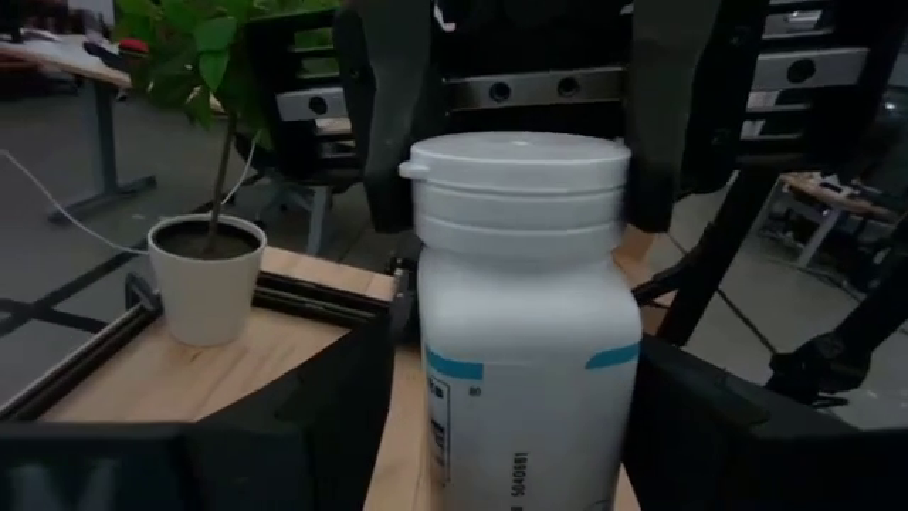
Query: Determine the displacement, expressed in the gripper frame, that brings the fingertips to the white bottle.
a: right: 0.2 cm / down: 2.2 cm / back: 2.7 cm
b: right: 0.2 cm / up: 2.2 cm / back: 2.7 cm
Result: b
